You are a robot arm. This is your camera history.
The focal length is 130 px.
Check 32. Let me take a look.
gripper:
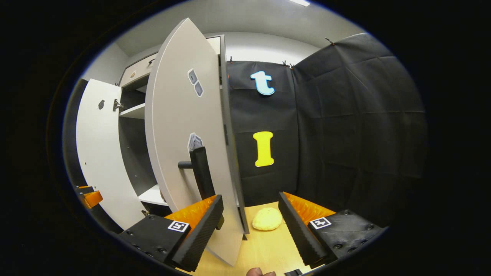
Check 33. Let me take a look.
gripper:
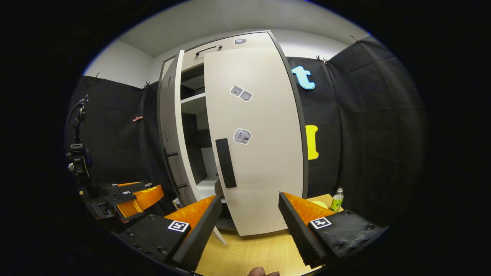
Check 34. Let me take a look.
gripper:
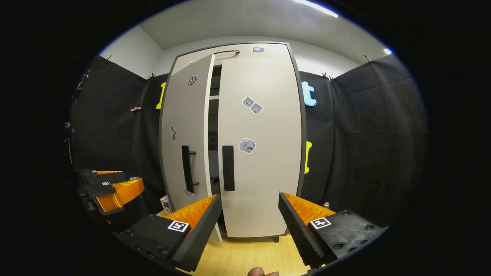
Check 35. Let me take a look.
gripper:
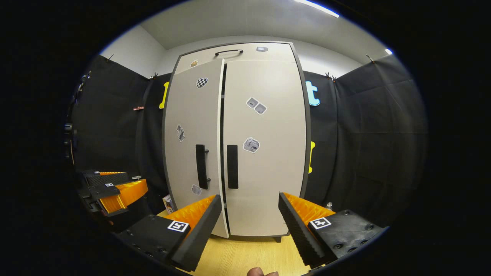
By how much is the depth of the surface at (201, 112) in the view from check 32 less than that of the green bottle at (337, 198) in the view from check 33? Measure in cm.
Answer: 22.3cm
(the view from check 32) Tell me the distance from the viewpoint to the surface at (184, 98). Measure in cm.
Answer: approximately 17.6cm
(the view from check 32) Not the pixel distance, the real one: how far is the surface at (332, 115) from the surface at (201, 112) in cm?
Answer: approximately 82.0cm
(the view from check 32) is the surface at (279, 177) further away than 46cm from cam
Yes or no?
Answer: yes
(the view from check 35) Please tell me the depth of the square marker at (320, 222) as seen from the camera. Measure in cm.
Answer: approximately 5.7cm
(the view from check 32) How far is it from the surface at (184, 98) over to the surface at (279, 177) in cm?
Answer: approximately 104.6cm
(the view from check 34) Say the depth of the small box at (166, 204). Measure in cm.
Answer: approximately 48.9cm
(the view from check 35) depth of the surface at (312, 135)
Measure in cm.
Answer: approximately 94.7cm
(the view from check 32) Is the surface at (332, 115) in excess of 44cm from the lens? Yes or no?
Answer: yes
